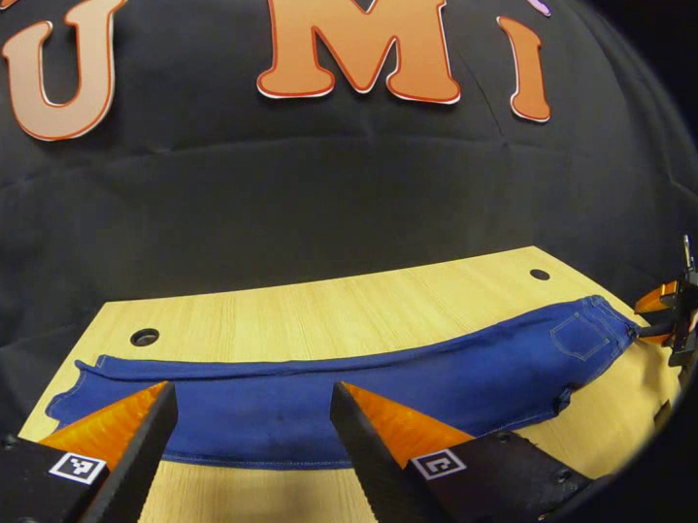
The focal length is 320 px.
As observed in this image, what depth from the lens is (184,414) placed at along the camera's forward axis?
0.964 ft

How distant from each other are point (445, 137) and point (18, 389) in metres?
1.209

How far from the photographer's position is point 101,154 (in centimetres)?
36.2

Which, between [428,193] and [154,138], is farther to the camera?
[428,193]

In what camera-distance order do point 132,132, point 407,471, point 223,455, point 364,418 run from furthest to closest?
point 132,132 → point 223,455 → point 364,418 → point 407,471

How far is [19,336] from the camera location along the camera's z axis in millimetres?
376

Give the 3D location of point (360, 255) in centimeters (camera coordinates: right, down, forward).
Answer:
(2.5, -1.3, 63.6)

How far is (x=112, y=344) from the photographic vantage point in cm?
39.9

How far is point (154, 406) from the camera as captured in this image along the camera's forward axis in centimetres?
10.5

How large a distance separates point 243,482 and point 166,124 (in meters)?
0.564

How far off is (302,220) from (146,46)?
1.479ft

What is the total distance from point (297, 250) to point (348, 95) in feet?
1.098

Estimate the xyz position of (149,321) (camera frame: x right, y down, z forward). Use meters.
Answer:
(-0.358, 0.131, 0.472)

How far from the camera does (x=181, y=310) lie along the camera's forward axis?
51.7 centimetres

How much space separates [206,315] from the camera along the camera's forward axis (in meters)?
0.508

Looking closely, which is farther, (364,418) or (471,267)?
(471,267)

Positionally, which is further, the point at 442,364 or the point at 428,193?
the point at 428,193

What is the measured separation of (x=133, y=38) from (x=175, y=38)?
0.075m

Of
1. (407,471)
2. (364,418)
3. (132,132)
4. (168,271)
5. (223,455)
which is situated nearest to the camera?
(407,471)

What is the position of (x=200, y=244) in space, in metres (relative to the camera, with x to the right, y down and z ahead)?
(-0.267, -0.037, 0.515)

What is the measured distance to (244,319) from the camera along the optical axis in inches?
19.95

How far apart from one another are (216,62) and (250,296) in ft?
1.593

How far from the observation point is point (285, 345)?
45.1 cm
